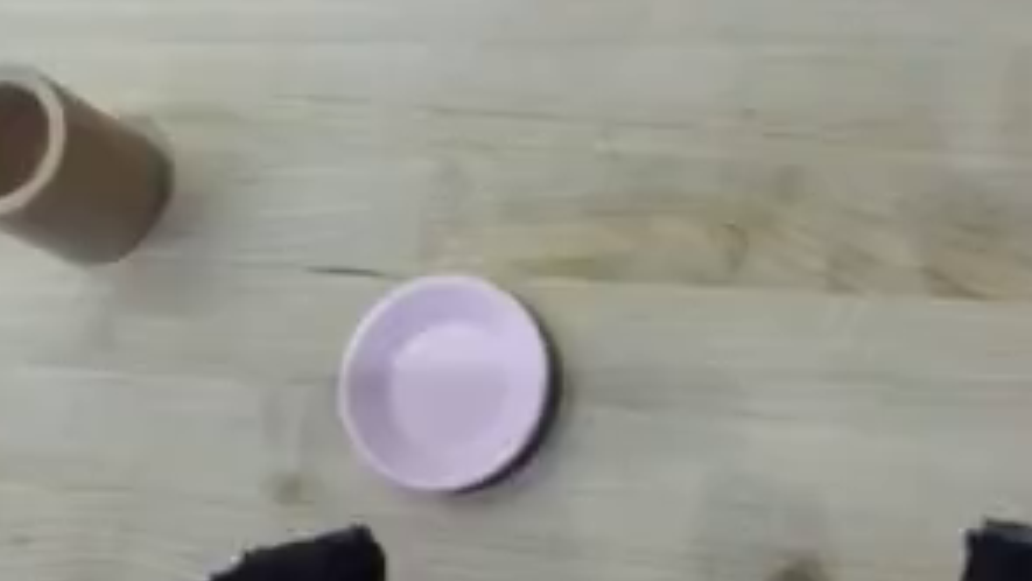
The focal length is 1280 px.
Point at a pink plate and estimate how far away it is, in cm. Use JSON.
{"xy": [446, 369], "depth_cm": 46.7}
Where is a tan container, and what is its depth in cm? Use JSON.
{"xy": [57, 173], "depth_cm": 45.6}
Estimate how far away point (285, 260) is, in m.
0.493
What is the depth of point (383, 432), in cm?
46.5
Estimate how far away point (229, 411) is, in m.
0.489
